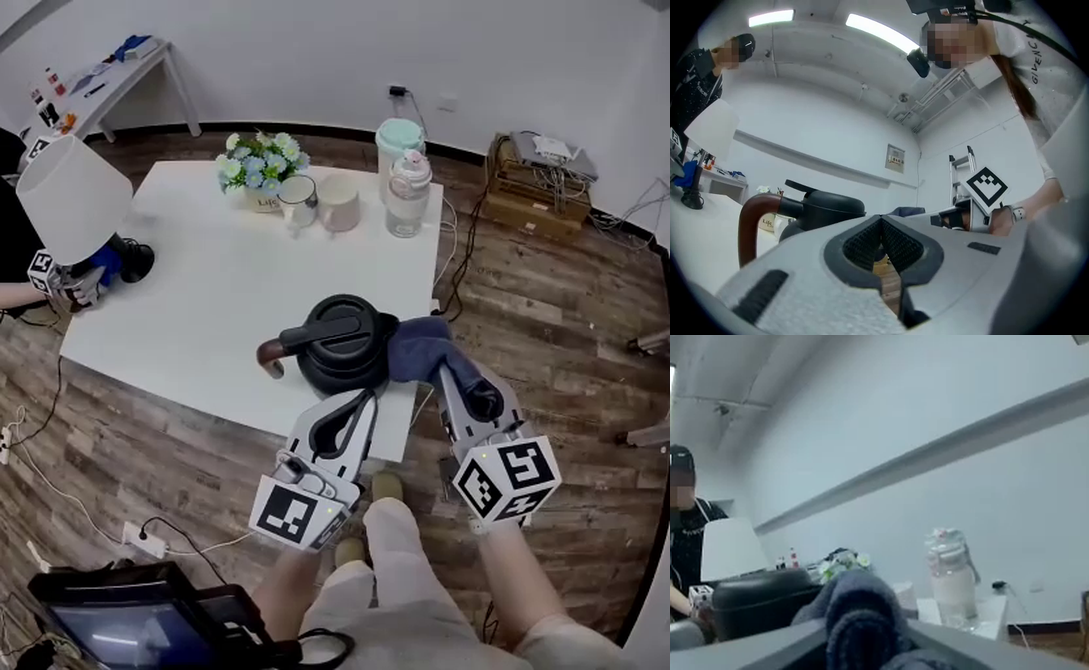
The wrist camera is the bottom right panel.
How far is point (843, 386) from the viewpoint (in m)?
2.00

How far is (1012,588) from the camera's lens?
1348 millimetres

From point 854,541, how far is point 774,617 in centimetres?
209.2

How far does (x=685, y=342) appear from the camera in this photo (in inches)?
60.54

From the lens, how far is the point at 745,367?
226.5 centimetres

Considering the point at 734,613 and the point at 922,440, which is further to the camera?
the point at 922,440

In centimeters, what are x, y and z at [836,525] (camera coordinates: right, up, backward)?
(-46.0, -24.7, -235.5)

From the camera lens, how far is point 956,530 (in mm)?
481

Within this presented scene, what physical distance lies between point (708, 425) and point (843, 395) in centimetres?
264.6

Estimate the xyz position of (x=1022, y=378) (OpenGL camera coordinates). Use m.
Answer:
(0.881, 0.764, -1.131)

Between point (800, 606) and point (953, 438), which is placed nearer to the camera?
point (800, 606)

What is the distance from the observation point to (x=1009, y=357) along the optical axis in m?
1.15

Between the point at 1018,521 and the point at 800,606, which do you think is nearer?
the point at 800,606

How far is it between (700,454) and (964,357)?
4.29m

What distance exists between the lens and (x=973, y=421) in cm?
135.2

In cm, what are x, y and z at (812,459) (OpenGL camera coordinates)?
(-74.4, 48.5, -236.2)

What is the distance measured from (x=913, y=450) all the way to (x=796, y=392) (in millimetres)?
1818

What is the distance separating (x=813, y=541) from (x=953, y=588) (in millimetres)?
2457

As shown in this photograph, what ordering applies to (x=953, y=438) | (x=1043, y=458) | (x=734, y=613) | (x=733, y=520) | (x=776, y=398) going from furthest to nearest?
1. (x=776, y=398)
2. (x=953, y=438)
3. (x=1043, y=458)
4. (x=733, y=520)
5. (x=734, y=613)

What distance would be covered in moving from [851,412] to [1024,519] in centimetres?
165.5

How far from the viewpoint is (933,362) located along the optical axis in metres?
1.45

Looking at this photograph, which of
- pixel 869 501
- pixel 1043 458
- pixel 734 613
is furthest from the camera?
pixel 869 501

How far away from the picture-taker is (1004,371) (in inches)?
46.66
